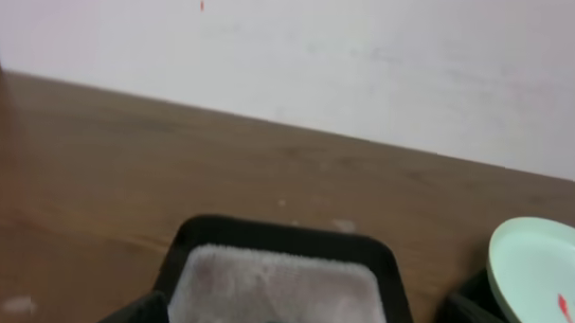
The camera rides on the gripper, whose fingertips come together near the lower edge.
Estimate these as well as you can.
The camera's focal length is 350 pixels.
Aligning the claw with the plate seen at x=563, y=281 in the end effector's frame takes 26 cm right and 16 cm down.
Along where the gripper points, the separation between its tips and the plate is 20 cm.
